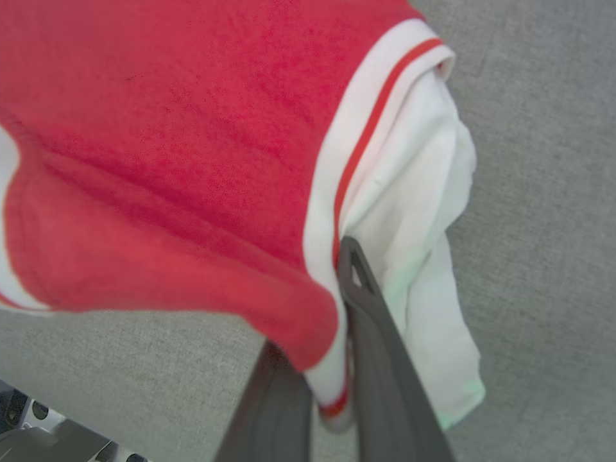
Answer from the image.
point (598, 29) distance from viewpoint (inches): 4.9
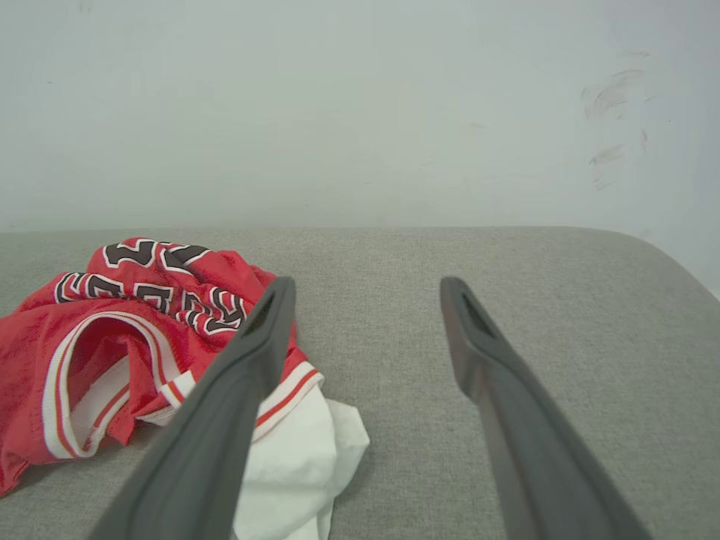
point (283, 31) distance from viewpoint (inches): 19.0
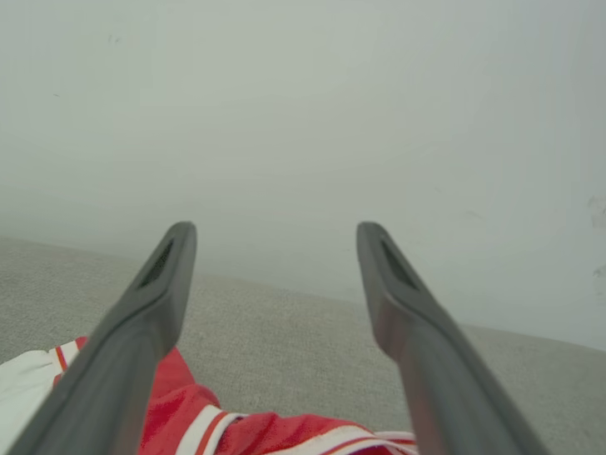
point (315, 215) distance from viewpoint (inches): 24.3
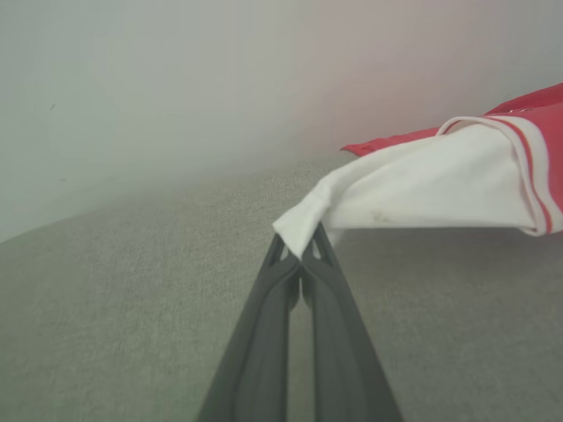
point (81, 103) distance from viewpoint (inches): 15.7
